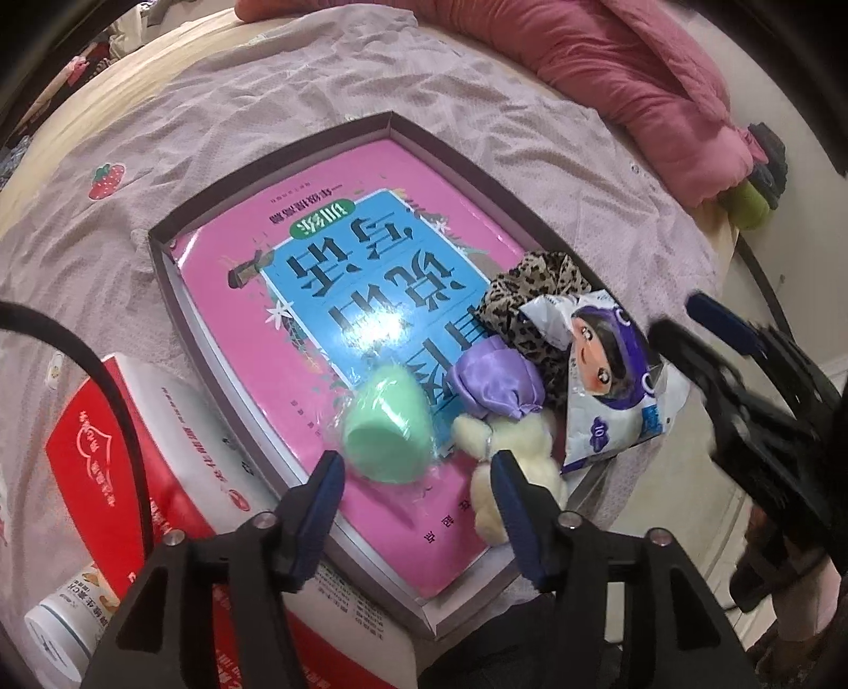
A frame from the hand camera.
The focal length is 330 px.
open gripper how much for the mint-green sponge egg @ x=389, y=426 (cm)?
Approximately 4.2 centimeters.
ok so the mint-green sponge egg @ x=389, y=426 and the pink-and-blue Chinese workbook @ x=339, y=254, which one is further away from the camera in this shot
My answer is the pink-and-blue Chinese workbook.
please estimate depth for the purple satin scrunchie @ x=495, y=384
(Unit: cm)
Estimated at 15.0 centimeters.
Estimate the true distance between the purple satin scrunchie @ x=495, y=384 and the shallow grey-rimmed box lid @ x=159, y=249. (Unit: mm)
Just about 231 millimeters.
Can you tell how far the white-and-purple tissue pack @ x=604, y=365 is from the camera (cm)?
It's about 14.2 centimeters away.
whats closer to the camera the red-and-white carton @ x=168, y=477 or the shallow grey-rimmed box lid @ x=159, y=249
The red-and-white carton is nearer.
